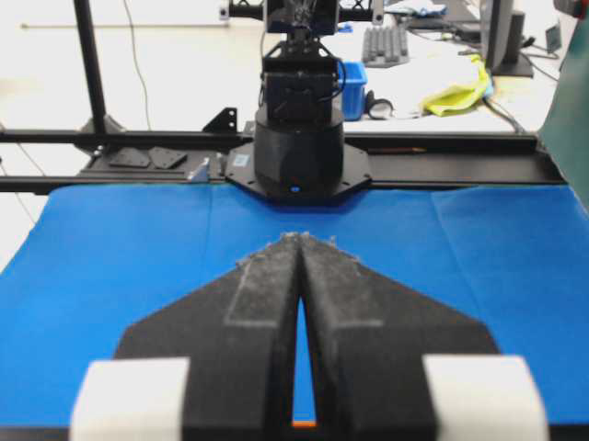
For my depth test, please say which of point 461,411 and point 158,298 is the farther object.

Point 158,298 is further away.

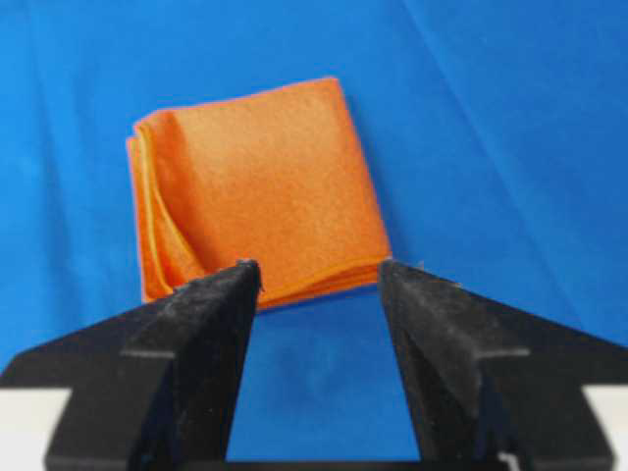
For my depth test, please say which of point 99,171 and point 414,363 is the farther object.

Point 99,171 is further away.

